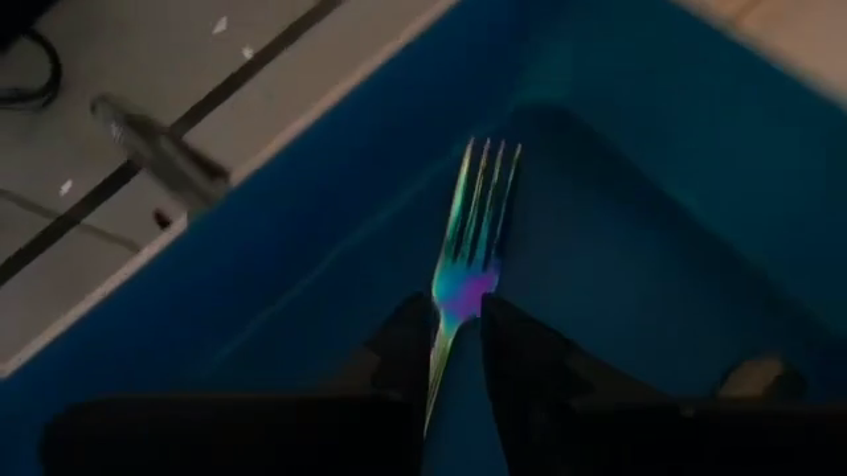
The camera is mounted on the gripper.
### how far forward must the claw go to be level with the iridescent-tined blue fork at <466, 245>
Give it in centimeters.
6.7 cm

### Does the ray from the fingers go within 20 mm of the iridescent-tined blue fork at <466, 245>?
yes

